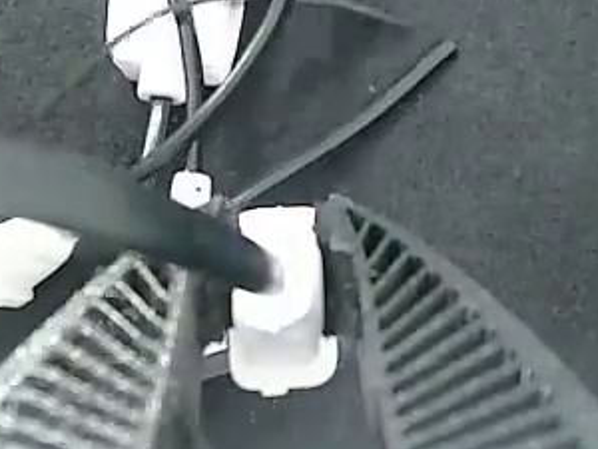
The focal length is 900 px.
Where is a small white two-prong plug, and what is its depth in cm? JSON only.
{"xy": [284, 348], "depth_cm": 12.0}
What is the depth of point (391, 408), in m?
0.092
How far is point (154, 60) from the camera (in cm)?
21.4
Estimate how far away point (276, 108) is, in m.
0.225
